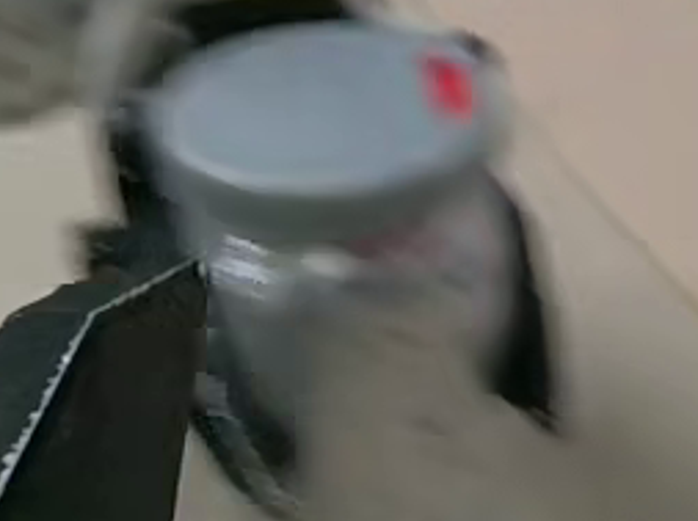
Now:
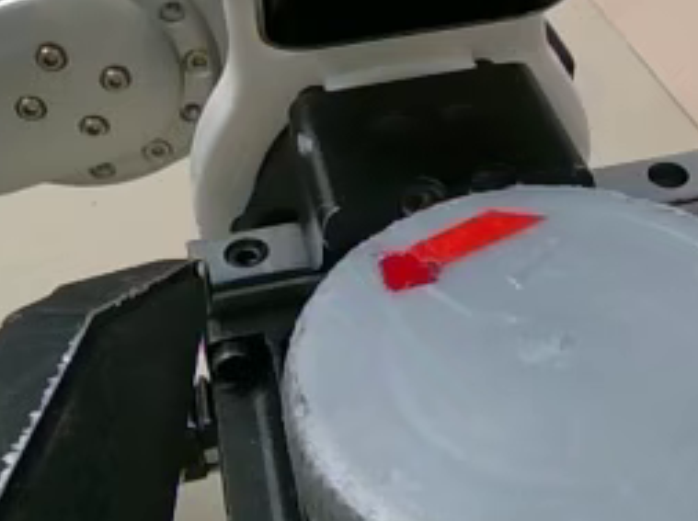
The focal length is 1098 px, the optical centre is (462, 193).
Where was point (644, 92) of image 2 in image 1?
hidden
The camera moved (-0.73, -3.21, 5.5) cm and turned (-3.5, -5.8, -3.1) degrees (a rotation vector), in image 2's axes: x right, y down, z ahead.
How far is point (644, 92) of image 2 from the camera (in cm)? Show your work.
In image 1: hidden, so can't triangulate
Depth ≈ 49.9 cm
